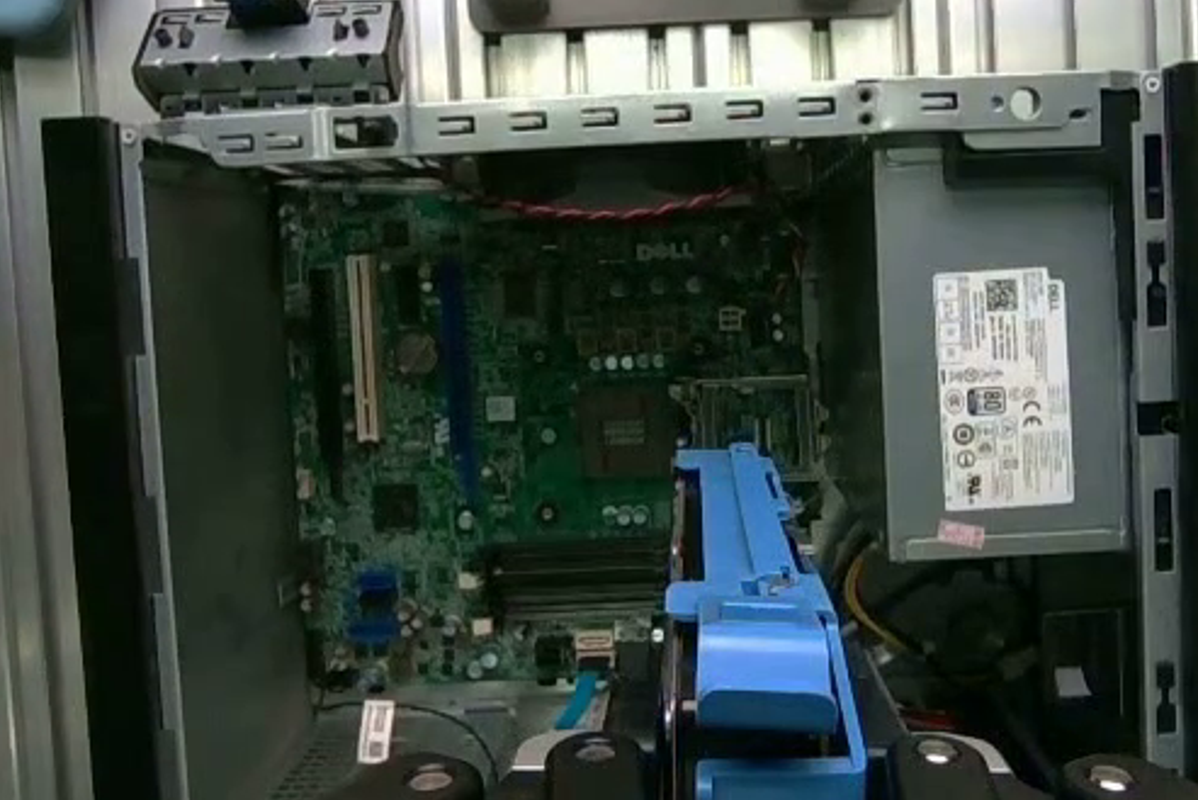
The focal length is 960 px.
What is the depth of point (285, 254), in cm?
45.0
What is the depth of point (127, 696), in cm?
30.0
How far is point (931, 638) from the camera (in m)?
0.47
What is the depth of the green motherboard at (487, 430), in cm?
45.0
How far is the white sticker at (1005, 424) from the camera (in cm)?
31.5
